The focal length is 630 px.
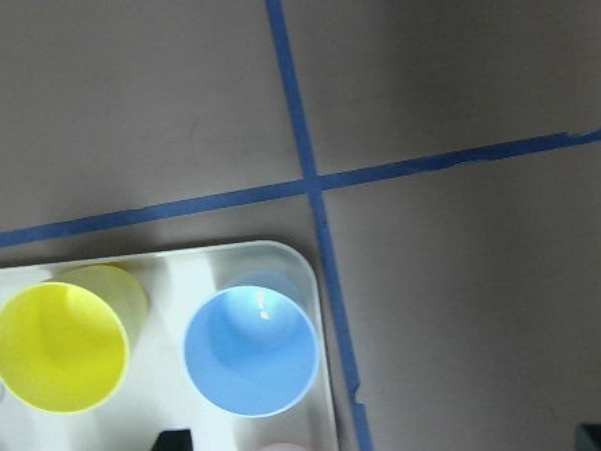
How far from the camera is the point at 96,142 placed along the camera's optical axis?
41.9 cm

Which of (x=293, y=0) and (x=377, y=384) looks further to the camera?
(x=377, y=384)

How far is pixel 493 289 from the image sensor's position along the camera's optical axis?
0.432 m

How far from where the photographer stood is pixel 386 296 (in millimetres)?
433

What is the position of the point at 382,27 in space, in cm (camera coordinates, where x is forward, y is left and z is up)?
(40.4, -5.4, 12.9)

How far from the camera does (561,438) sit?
17.68 inches

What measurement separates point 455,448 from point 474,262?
0.138 metres

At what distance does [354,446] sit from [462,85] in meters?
0.264

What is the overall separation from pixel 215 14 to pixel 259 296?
0.185 metres

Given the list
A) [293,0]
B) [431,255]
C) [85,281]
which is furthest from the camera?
[431,255]

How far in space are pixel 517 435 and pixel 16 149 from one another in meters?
0.400

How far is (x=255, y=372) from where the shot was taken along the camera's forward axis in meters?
0.400

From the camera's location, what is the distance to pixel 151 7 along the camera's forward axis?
405mm

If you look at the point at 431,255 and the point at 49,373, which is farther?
the point at 431,255

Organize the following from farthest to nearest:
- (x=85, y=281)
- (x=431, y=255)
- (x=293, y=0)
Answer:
(x=431, y=255), (x=293, y=0), (x=85, y=281)

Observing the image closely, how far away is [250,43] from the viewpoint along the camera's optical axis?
16.04 inches

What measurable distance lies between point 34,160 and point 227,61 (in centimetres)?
14.3

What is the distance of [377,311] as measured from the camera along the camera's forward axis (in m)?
0.435

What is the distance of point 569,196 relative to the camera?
16.56 inches

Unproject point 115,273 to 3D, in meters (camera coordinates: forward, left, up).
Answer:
(0.408, 0.118, -0.031)

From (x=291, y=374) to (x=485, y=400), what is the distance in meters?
0.156

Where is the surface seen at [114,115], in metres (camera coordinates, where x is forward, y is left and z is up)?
(0.416, 0.122, 0.072)

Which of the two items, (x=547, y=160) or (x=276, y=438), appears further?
(x=276, y=438)
